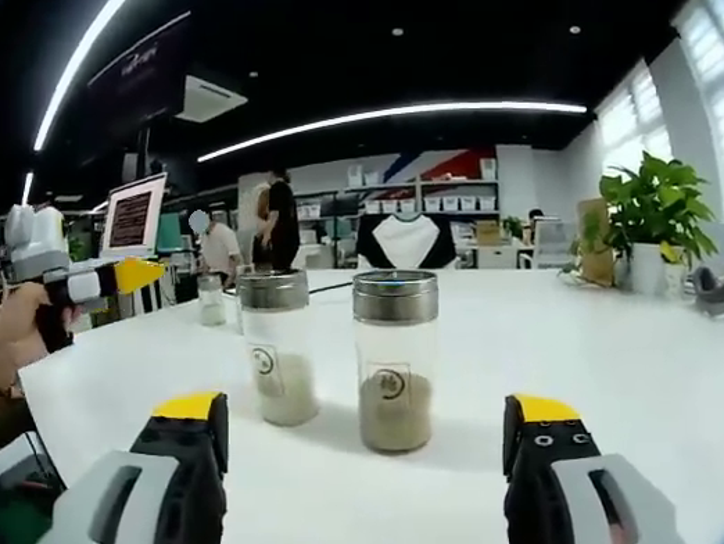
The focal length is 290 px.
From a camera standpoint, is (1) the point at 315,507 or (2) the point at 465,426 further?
(2) the point at 465,426

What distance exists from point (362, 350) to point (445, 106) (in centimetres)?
376.3

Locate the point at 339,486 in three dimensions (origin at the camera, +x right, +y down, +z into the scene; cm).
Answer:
(-1.4, 13.0, 14.2)

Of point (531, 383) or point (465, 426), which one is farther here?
point (531, 383)

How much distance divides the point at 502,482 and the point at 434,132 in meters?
5.35

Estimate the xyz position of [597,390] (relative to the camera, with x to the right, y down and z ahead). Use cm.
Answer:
(22.3, 11.5, 19.5)

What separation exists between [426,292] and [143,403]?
0.915ft

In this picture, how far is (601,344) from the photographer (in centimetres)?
28.7

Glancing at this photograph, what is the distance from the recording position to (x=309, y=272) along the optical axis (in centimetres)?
116.7

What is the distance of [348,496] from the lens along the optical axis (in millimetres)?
134

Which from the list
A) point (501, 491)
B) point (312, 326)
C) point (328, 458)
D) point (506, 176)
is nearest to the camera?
point (501, 491)

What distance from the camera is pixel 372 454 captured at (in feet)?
0.57

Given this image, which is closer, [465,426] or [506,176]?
[465,426]

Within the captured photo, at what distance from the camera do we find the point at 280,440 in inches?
7.36

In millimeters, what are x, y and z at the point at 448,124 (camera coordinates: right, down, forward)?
(1455, -2486, 4335)

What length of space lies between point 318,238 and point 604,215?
4.96 meters

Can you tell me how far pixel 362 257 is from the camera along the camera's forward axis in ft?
4.49

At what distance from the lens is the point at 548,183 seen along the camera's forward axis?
13.435 feet

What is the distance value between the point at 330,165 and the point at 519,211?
346.5 centimetres

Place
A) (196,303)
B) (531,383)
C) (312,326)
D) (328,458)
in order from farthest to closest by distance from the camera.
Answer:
(196,303)
(312,326)
(531,383)
(328,458)

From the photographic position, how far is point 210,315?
1.519 ft

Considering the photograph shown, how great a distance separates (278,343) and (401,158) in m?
5.15

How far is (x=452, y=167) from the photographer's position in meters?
4.64
